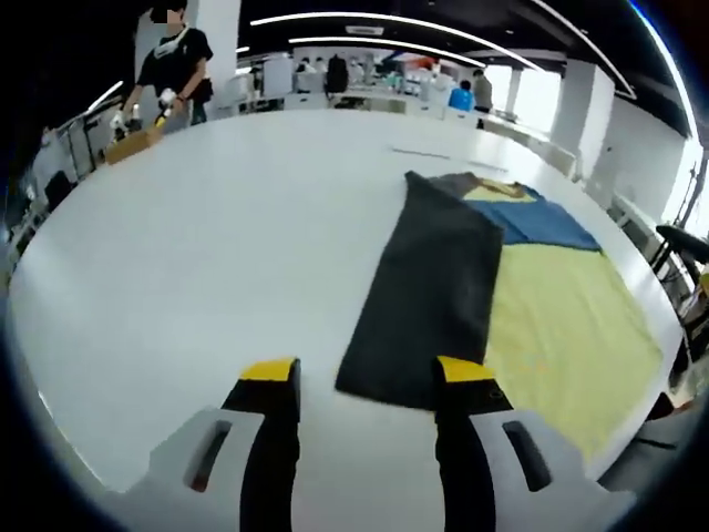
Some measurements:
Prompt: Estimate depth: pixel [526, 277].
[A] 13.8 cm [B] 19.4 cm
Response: [B]

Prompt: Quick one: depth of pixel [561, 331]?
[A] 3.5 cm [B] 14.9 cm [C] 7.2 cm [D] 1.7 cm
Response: [B]

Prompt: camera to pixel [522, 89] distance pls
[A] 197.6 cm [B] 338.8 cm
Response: [B]

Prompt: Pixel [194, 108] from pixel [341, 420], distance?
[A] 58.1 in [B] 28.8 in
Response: [A]

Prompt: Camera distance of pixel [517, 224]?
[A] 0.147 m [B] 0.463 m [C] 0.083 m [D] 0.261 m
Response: [D]

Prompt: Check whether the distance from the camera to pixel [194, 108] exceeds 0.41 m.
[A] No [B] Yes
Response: [B]

